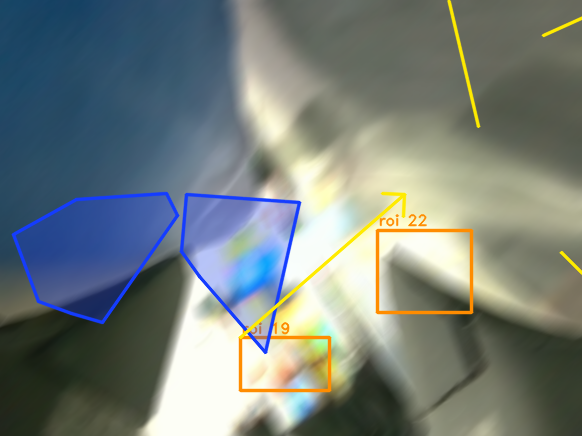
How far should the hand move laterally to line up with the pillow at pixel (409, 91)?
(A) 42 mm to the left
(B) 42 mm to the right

(B)

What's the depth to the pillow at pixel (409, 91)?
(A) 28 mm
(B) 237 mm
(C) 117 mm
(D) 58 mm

(C)

